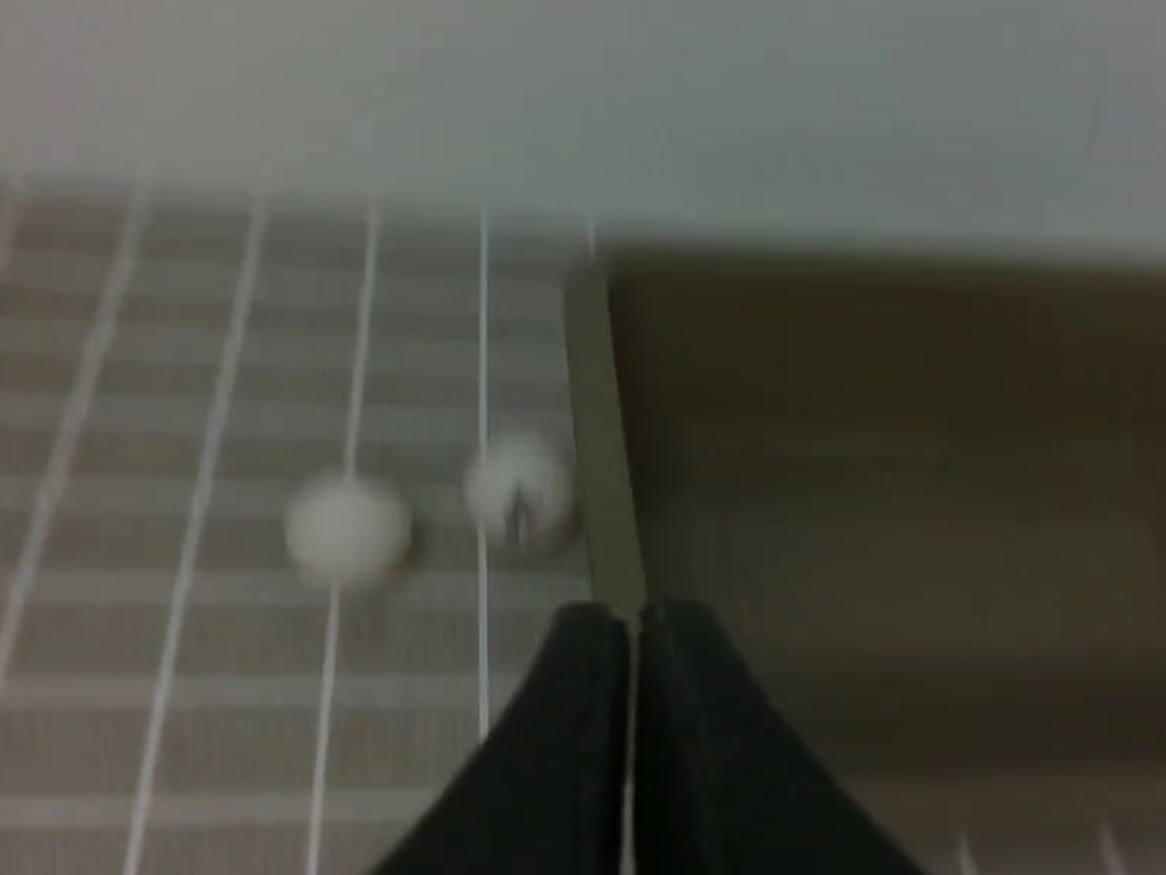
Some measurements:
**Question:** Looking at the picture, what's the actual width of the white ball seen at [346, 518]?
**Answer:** 4.0 cm

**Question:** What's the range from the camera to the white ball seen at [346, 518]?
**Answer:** 42.2 cm

